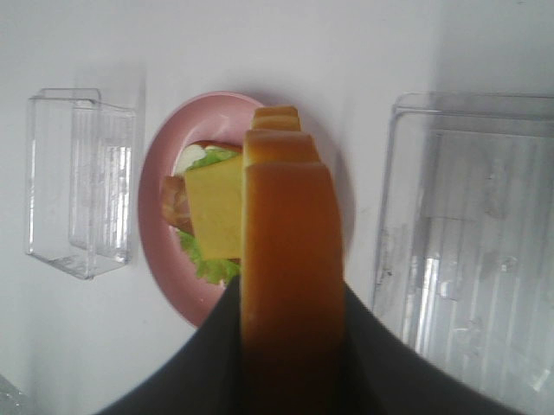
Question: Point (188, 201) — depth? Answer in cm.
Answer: 37.6 cm

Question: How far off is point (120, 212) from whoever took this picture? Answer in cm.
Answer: 48.1 cm

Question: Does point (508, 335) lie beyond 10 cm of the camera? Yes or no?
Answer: Yes

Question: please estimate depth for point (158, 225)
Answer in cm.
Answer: 42.4 cm

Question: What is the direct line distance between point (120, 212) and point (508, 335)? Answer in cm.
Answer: 38.5 cm

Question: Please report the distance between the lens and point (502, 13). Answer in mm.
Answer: 268 mm

